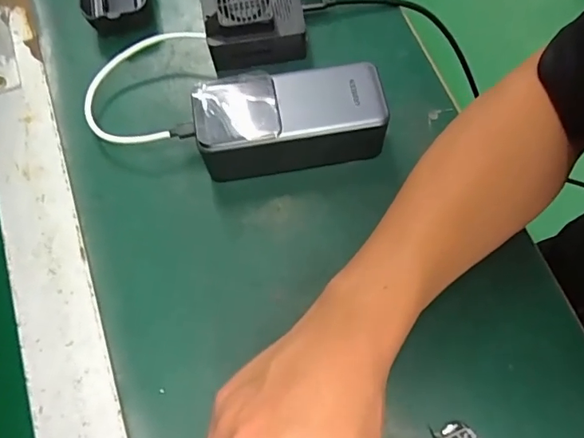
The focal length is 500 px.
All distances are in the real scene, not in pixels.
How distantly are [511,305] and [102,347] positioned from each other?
10.72 inches

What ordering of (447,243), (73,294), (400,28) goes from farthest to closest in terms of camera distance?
1. (400,28)
2. (73,294)
3. (447,243)

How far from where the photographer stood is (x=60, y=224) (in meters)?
0.364

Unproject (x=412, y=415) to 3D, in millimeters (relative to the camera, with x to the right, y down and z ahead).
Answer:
(76, 123, 312)

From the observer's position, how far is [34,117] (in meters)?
0.393

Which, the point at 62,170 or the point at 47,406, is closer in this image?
the point at 47,406

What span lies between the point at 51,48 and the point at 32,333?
0.735 feet

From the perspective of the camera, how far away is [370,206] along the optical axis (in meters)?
0.361

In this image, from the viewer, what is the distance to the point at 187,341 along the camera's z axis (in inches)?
13.22

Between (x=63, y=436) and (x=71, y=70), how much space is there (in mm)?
263

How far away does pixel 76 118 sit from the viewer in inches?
15.09

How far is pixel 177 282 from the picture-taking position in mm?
350

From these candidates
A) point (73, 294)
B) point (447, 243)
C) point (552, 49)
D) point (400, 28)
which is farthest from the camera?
point (400, 28)

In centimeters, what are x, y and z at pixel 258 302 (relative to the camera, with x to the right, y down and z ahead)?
(-2.2, 5.6, 34.1)

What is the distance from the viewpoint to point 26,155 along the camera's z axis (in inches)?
15.09

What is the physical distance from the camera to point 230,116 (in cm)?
33.6

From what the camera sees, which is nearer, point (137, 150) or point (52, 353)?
point (52, 353)

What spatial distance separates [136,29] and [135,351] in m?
0.266

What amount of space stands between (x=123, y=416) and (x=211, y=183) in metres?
0.157

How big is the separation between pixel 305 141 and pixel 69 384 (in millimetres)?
214

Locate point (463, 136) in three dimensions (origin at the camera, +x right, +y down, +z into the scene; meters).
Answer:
(0.111, -0.054, 0.315)

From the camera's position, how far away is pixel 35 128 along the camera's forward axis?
390 mm
